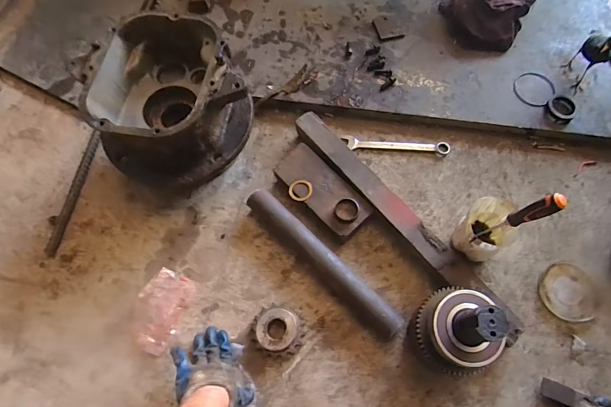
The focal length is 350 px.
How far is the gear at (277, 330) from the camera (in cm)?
64.3
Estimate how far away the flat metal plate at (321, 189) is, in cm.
74.7
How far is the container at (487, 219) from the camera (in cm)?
68.6
